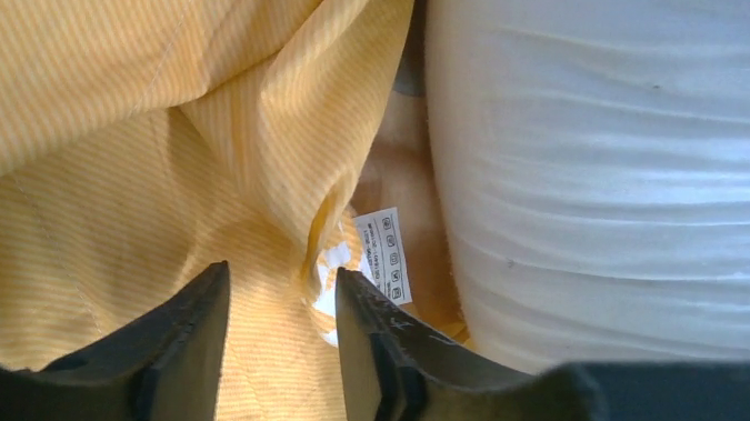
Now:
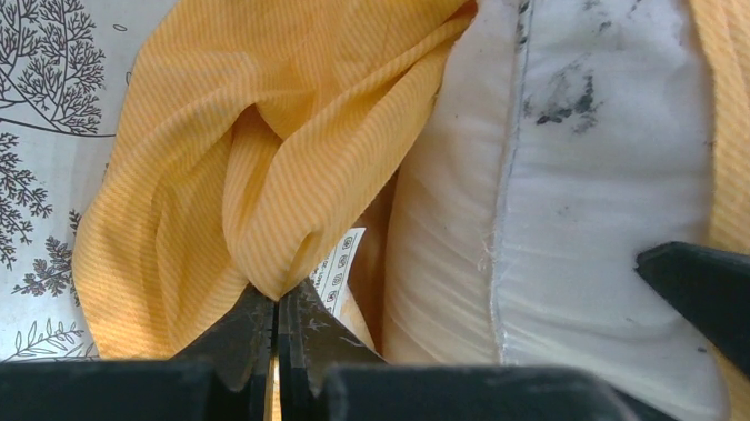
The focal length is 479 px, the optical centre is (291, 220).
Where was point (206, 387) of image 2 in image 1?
on the gripper
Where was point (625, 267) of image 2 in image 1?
out of view
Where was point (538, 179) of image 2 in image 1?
out of view
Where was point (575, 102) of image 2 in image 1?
out of view
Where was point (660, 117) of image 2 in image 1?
out of view
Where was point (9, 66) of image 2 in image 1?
out of view
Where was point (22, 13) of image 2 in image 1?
out of view
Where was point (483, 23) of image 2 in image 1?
out of view
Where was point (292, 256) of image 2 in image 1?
moved
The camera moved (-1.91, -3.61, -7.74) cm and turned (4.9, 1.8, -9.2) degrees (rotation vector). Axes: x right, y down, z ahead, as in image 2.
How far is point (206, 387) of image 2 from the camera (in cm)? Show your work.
In image 1: it moves with the camera, so can't triangulate
Depth by eye ≈ 3.4 cm
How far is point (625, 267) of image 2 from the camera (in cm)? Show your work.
In image 1: out of view, so can't triangulate
Depth by eye ≈ 13.3 cm
